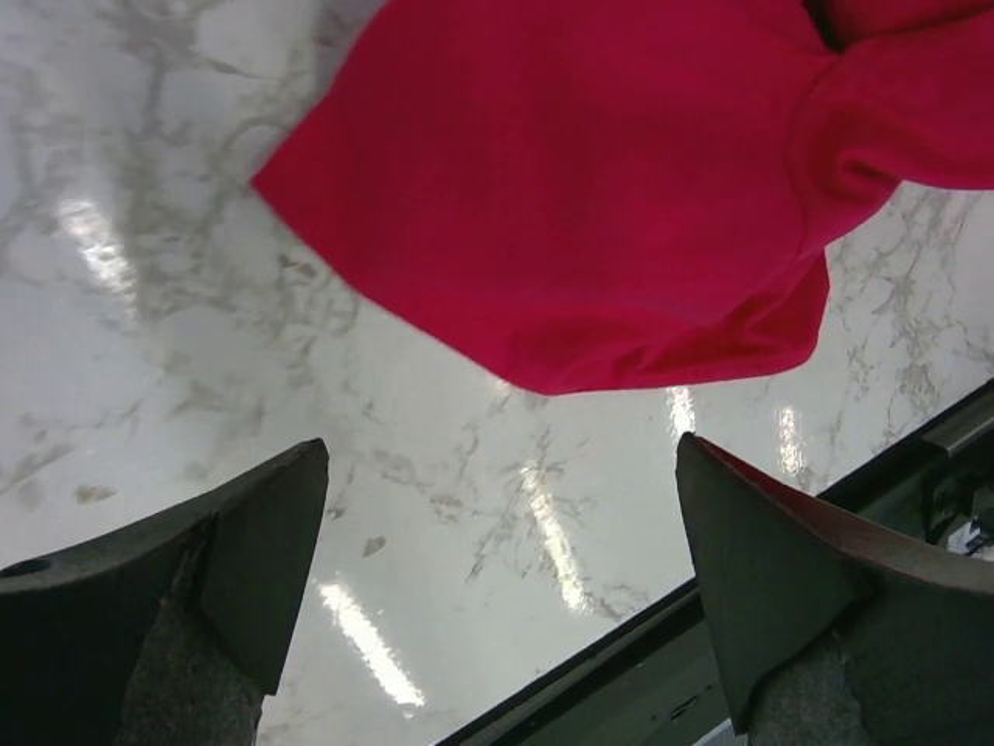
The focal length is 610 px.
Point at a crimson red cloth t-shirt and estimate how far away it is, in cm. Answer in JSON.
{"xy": [598, 193], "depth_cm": 20.9}
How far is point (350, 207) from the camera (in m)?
0.20
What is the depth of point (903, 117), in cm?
21.9
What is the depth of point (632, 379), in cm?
26.6
